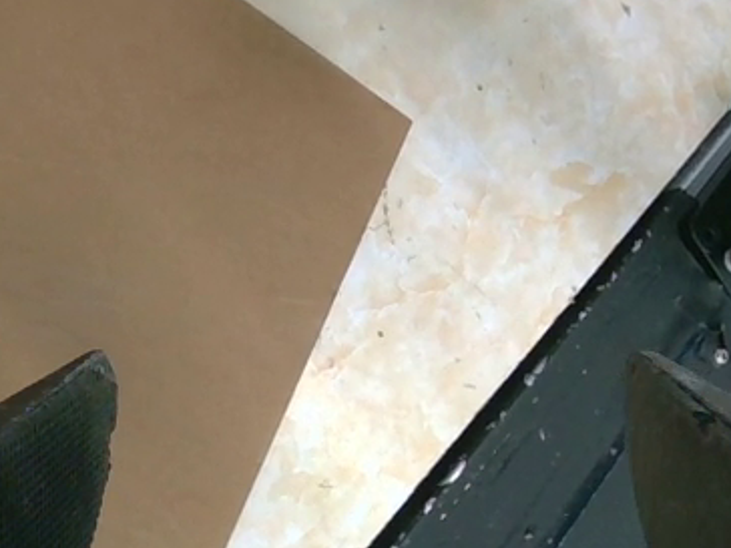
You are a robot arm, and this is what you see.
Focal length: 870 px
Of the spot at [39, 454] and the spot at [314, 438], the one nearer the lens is the spot at [39, 454].
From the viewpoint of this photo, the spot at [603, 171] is 17.3 in away.
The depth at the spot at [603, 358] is 16.6 in.
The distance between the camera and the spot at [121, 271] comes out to 12.2 in.
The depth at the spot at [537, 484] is 15.5 in.
